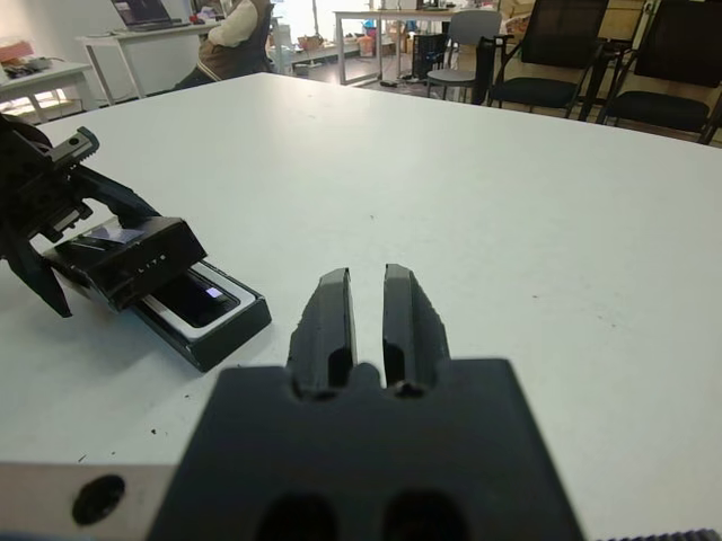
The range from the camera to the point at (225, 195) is 35.0 cm.
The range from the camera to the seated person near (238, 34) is 199.3 cm.
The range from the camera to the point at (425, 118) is 52.3 cm.
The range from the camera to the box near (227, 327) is 18.4 cm.
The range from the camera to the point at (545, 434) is 15.4 cm.
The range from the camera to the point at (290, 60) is 356.6 cm.
